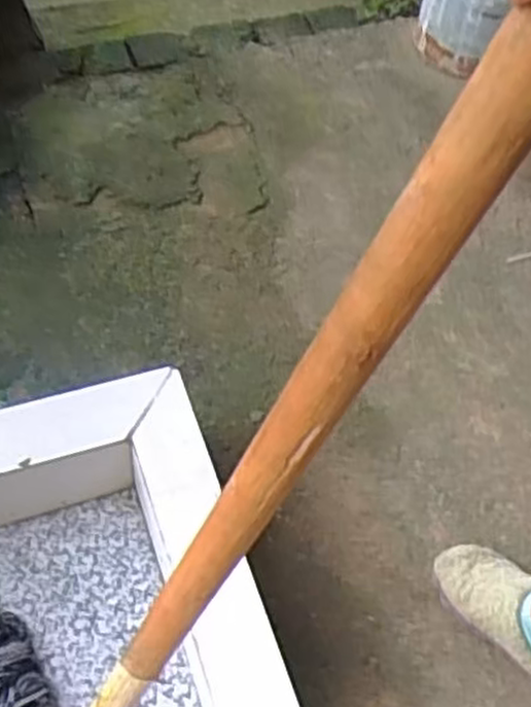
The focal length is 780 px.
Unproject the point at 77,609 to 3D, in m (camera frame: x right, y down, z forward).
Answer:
(-0.249, 0.339, 1.019)

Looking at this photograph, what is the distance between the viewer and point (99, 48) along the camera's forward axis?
67.53 inches

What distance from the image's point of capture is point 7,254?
136.9 cm

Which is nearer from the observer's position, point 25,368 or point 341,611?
point 341,611

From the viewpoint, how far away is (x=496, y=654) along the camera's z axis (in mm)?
1064

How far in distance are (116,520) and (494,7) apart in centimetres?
126.3

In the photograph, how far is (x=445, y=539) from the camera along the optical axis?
45.49 inches

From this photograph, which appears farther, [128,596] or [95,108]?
[95,108]

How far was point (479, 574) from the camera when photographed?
106.5cm

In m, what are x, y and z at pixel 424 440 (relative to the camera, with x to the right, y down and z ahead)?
(0.244, 0.135, 1.236)

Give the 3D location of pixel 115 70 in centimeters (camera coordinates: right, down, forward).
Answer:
(-32.6, -61.6, 168.5)

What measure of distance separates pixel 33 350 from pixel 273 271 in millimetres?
443

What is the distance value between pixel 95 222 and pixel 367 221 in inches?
19.75

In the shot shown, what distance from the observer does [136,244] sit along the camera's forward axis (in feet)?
4.60

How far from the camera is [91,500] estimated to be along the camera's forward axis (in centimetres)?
109.5

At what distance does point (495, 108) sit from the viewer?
0.22 metres

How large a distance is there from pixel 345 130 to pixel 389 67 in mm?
215

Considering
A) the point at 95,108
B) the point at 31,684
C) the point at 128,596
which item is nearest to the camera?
the point at 31,684

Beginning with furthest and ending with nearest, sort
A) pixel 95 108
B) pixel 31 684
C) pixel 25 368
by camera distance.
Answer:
pixel 95 108, pixel 25 368, pixel 31 684

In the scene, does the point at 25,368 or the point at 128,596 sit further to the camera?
the point at 25,368

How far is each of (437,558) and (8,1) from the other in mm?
1411

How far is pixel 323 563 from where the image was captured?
3.631ft

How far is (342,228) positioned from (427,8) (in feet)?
2.09
